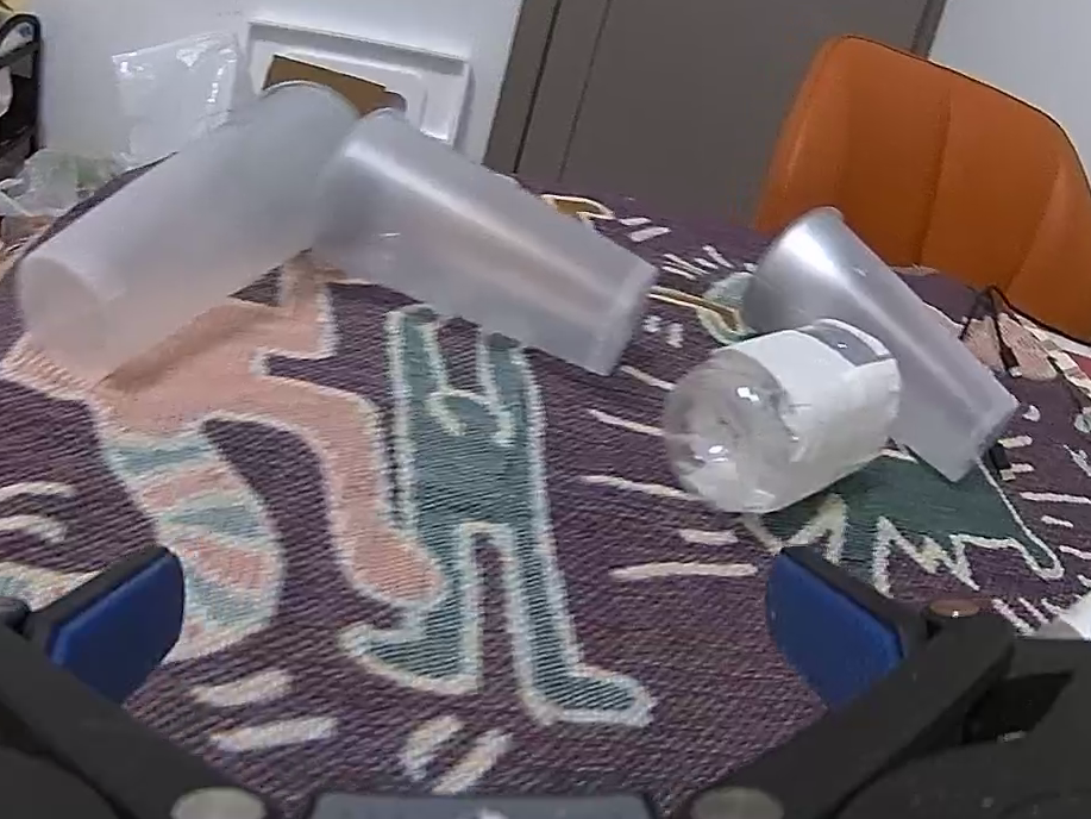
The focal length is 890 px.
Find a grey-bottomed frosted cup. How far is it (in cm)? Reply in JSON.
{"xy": [419, 222], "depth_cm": 38.9}
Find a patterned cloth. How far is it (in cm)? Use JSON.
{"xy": [452, 570], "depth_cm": 27.8}
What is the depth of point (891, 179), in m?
0.822
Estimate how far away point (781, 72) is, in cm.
165.2
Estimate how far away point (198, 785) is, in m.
0.063
